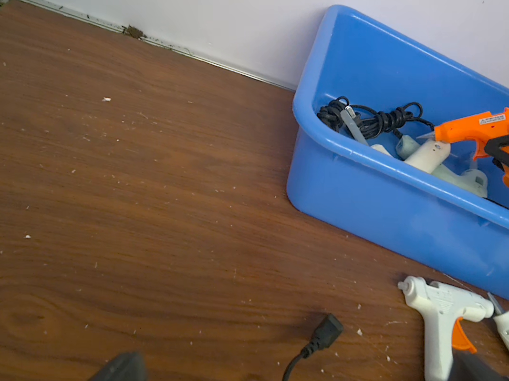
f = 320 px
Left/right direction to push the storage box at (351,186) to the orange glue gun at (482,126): right.
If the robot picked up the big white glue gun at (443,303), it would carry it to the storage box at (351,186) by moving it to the left in the frame.
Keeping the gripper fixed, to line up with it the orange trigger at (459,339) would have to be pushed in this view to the left.
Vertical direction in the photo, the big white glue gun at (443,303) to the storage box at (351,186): up.
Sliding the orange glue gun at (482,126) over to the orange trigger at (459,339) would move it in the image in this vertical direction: down.
